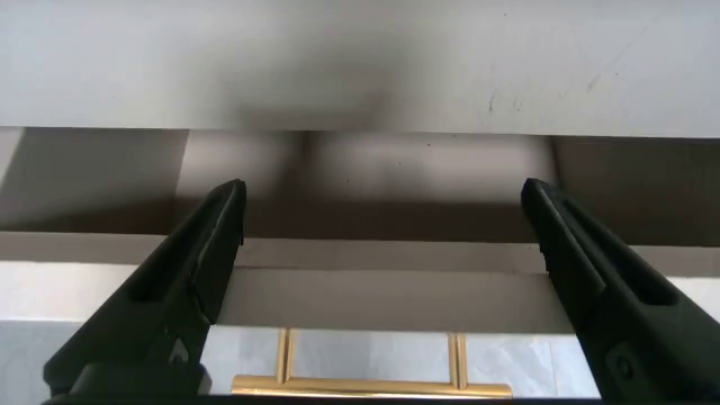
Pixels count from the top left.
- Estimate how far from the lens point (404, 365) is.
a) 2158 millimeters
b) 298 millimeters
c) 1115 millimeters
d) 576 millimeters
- d
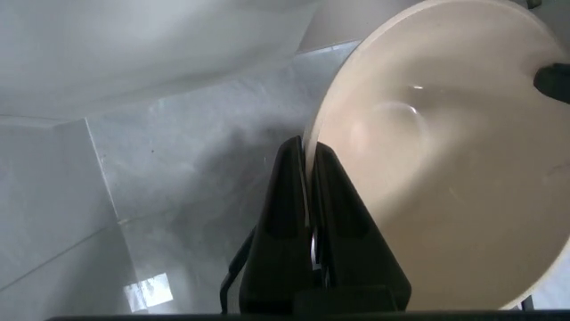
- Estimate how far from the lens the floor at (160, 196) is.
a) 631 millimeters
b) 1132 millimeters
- a
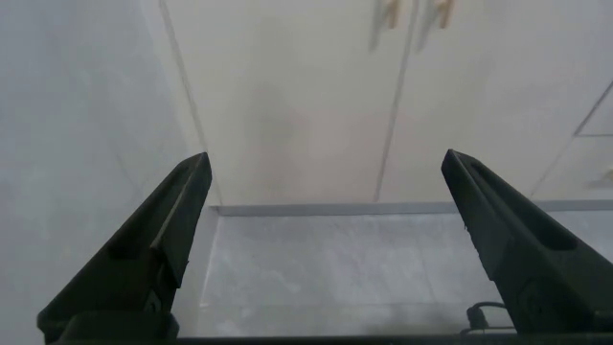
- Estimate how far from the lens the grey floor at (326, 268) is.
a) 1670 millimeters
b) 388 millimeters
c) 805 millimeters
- c
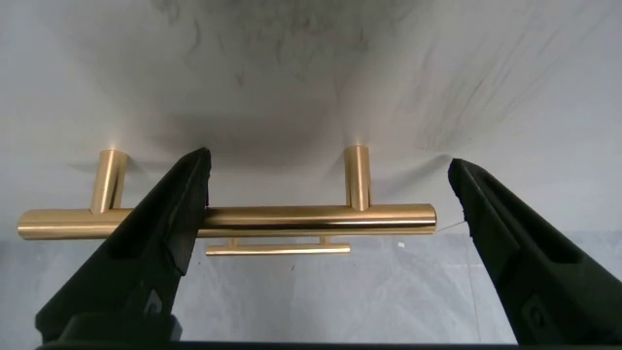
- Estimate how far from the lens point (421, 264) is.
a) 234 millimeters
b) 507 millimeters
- b
